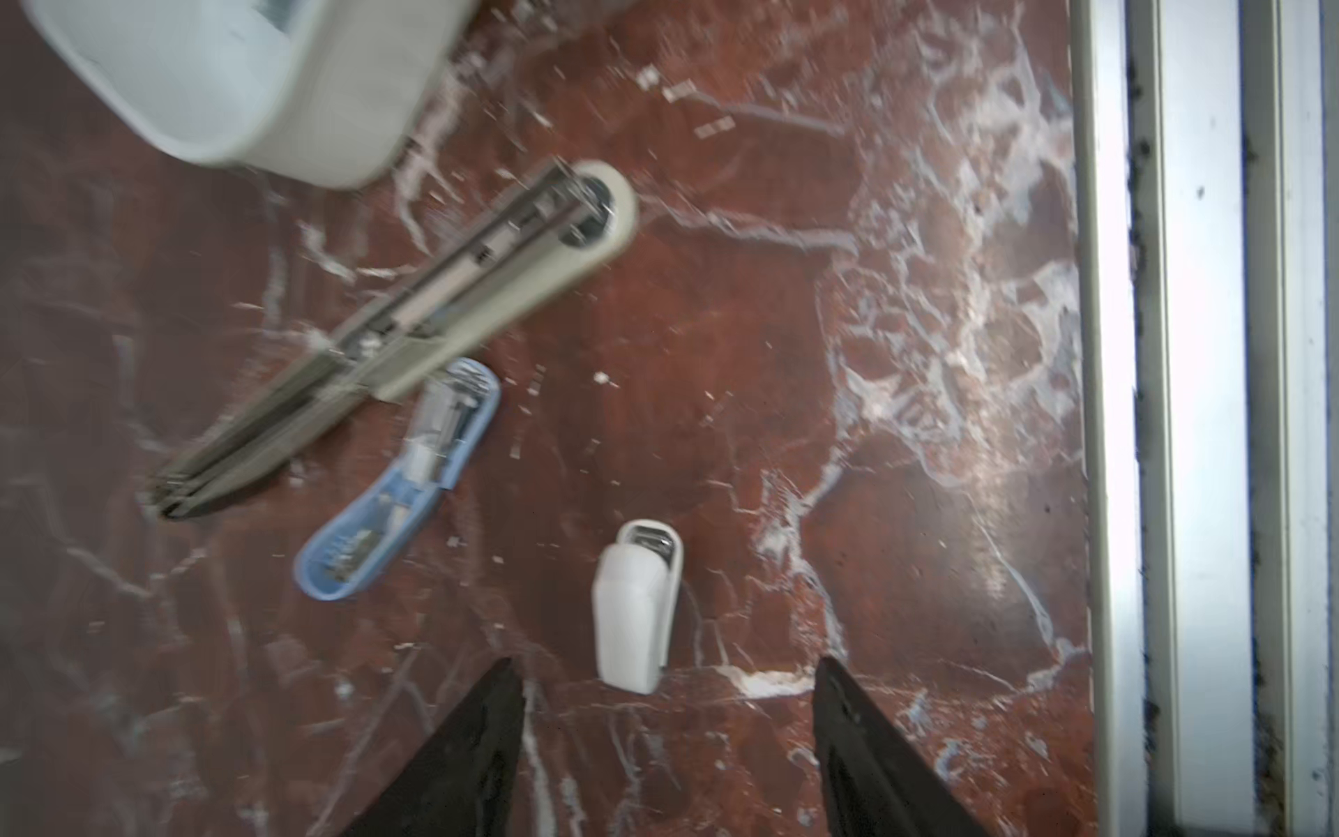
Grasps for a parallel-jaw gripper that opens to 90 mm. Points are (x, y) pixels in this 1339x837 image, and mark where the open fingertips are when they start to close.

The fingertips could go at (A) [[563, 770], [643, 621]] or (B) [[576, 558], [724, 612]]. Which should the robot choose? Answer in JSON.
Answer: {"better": "B", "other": "finger_hits_object"}

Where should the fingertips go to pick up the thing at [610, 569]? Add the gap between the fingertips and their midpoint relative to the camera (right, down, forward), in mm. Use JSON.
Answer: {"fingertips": [[591, 604], [708, 611]], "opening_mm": 52, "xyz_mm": [-8, 75, 198]}

